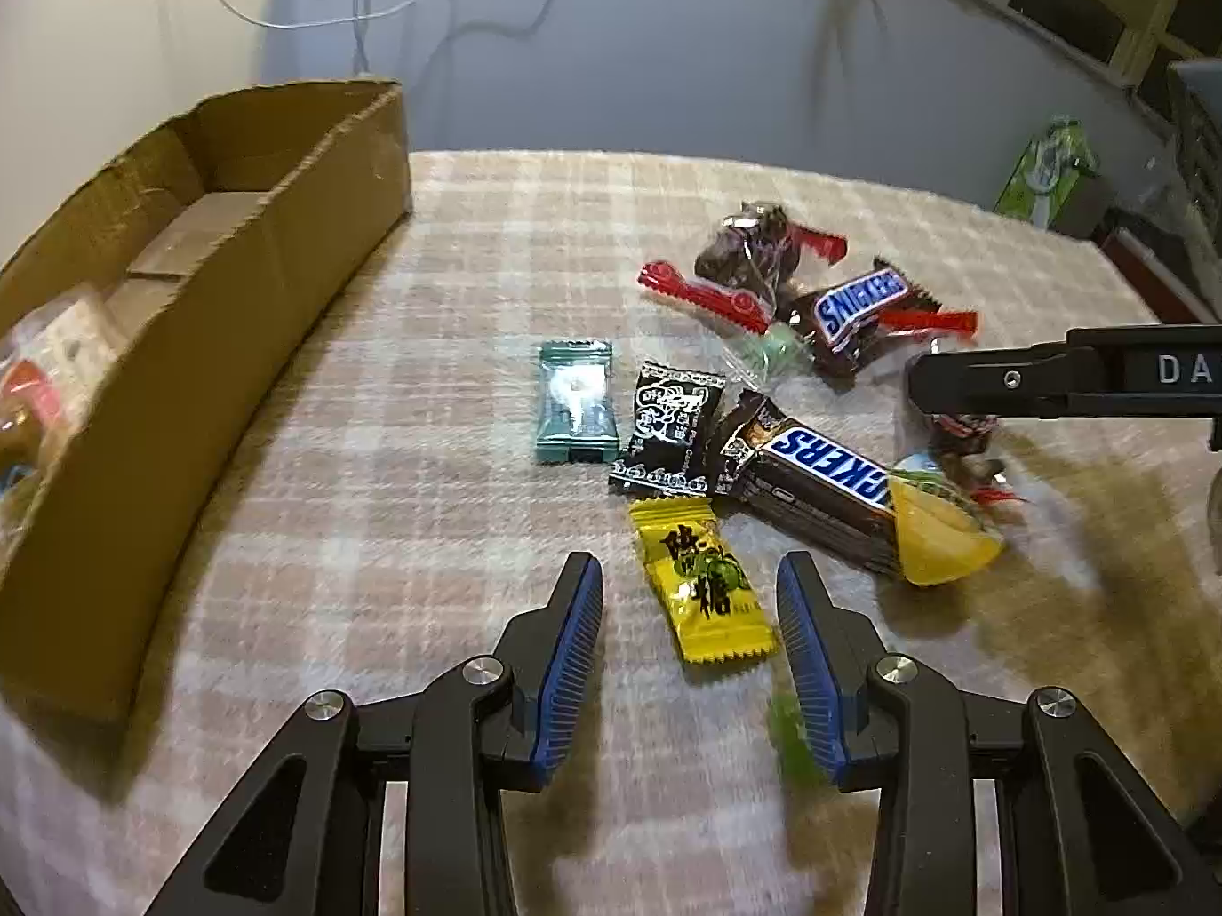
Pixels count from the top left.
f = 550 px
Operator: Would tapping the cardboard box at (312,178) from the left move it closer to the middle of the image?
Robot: Yes
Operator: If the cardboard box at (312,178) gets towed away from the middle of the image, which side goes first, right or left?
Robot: Left
